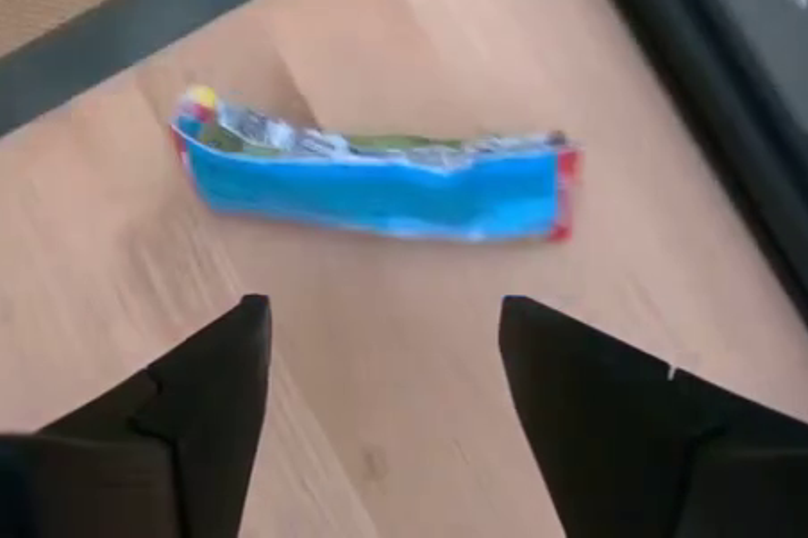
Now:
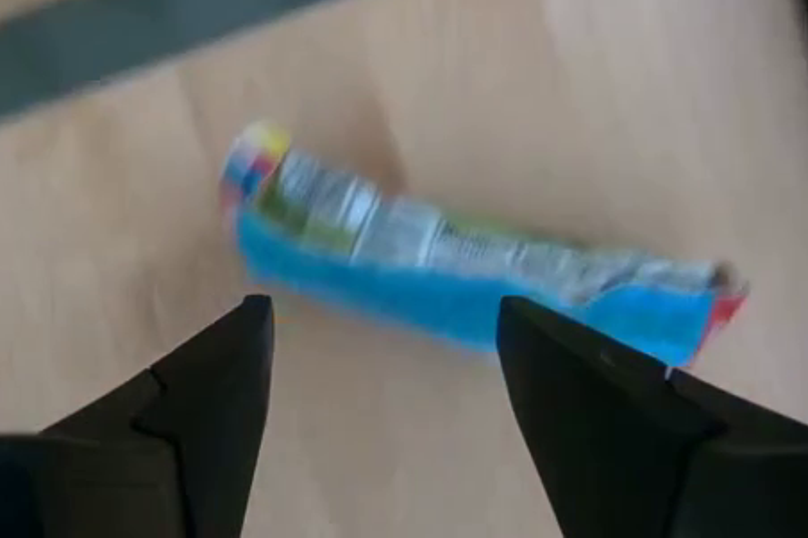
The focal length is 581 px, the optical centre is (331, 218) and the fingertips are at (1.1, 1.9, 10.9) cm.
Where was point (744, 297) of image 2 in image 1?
[581, 151]
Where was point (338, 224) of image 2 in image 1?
[266, 143]
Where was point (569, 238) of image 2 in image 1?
[446, 140]
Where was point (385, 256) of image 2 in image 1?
[303, 157]
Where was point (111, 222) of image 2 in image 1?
[99, 194]
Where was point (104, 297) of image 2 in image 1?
[101, 254]
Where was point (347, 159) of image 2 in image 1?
[268, 109]
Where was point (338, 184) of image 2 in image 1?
[261, 119]
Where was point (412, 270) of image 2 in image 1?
[324, 168]
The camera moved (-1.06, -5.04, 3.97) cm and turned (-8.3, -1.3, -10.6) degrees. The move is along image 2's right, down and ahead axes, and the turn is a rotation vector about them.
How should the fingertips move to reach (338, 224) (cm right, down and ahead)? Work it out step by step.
In image 1: (266, 143)
Lens distortion: small
Corrected for the turn = (266, 143) rotated by (8.3, 1.3, 10.6) degrees = (301, 46)
Parallax in y = 46 - 224 = -178 px
Pixels from centre = 46 - 218 = -172 px
Depth = (focal length · move down - pixels from centre · move ahead) / parallax = (581 · (-5.04) - (-172) · 3.97) / (-178) = (-2928.24 - (-682.84)) / (-178) = -2245.4 / (-178) = 12.6 cm
Right of the camera = (x - centre x) · depth / focal length = (338 - 331) · 12.6 / 581 = 0.2 cm
Down from the camera = (y - centre y) · depth / focal length = (224 - 218) · 12.6 / 581 = 0.1 cm
Offset = (right, down, depth) - fingertips = (0.2, 0.1, 12.6) - (1.1, 1.9, 10.9) = (-0.9, -1.8, 1.7) cm
Between the fingers? no
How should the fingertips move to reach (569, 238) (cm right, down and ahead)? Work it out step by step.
In image 1: (446, 140)
Lens distortion: small
Corrected for the turn = (446, 140) rotated by (8.3, 1.3, 10.6) degrees = (484, 77)
Parallax in y = 77 - 238 = -161 px
Pixels from centre = 77 - 218 = -141 px
Depth = (focal length · move down - pixels from centre · move ahead) / parallax = (581 · (-5.04) - (-141) · 3.97) / (-161) = (-2928.24 - (-559.77)) / (-161) = -2368.47 / (-161) = 14.7 cm
Right of the camera = (x - centre x) · depth / focal length = (569 - 331) · 14.7 / 581 = 6.0 cm
Down from the camera = (y - centre y) · depth / focal length = (238 - 218) · 14.7 / 581 = 0.5 cm
Offset = (right, down, depth) - fingertips = (6.0, 0.5, 14.7) - (1.1, 1.9, 10.9) = (4.9, -1.4, 3.8) cm
Between the fingers? no
